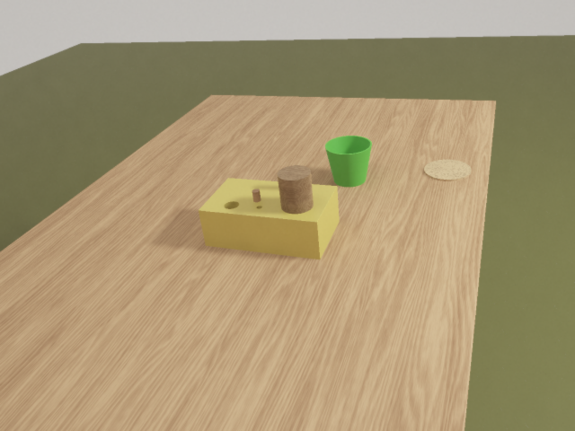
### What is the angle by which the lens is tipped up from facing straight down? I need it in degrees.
About 60°

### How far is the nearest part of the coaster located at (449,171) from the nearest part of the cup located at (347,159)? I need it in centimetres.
About 12cm

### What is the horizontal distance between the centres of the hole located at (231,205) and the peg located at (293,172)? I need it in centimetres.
About 11cm

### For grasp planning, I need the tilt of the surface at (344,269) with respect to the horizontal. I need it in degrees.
About 0°

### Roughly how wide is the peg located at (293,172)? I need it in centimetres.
About 5cm

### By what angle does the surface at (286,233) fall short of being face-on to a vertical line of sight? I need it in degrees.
About 90°

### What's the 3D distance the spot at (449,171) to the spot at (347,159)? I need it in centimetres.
About 22cm

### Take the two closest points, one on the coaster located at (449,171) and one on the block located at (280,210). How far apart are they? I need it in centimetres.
About 24cm

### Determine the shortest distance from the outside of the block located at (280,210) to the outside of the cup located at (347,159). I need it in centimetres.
About 11cm

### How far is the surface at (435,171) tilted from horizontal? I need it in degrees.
About 0°

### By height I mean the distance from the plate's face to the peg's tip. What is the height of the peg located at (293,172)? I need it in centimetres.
About 6cm

